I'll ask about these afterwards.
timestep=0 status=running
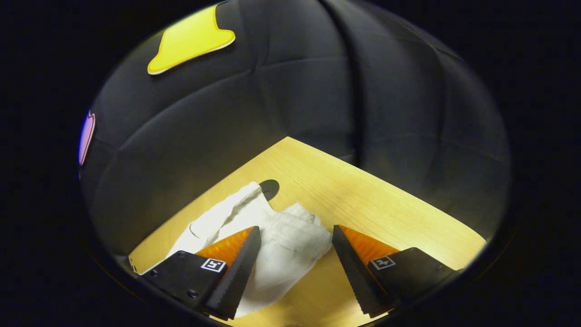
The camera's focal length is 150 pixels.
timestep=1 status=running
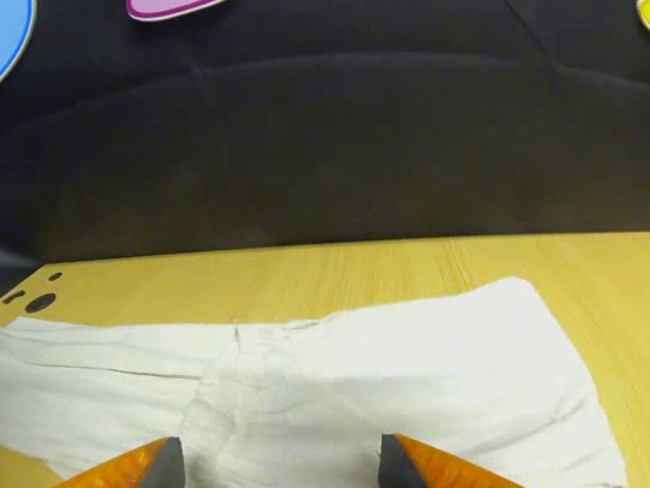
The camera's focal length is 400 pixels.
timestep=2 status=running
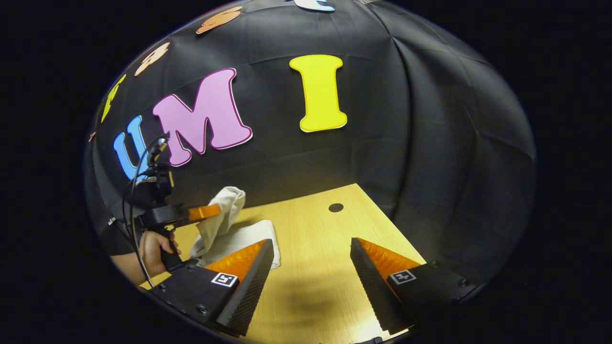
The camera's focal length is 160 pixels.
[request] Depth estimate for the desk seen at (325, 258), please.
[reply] 345 millimeters
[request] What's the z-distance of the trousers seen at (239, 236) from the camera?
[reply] 475 millimeters
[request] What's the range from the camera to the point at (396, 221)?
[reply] 617 millimeters
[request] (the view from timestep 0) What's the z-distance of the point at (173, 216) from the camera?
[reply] 299 millimeters
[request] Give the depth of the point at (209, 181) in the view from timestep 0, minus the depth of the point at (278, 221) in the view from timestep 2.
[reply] -211 millimeters
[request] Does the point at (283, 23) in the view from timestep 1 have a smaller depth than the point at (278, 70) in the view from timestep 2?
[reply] yes
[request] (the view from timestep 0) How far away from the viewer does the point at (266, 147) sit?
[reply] 374 millimeters
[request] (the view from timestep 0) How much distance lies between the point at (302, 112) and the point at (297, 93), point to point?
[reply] 62 millimeters
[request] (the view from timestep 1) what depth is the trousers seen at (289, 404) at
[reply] 256 millimeters
